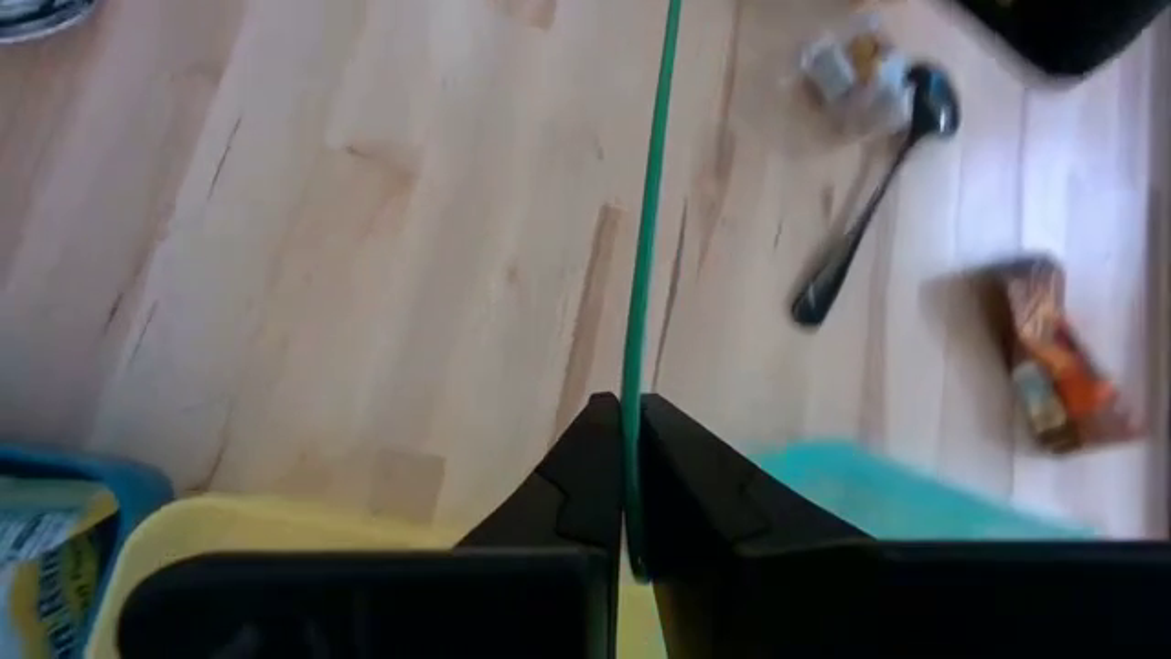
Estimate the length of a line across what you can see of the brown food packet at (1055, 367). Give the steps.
True size ≈ 11.1 cm
Edge pixels: (1004, 263), (1094, 445)
Apparent size = sqrt((1094 - 1004)^2 + (445 - 263)^2) = 203 px
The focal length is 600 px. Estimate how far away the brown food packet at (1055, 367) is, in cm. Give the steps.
Distance = focal length * true size / apparent size = 600 * 11.1 / 203 = 32.8 cm
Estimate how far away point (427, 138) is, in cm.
27.8
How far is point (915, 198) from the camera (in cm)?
35.5
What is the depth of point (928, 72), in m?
0.363
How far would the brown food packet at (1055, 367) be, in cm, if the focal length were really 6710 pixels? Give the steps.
Distance = focal length * true size / apparent size = 6710 * 11.1 / 203 = 366.9 cm
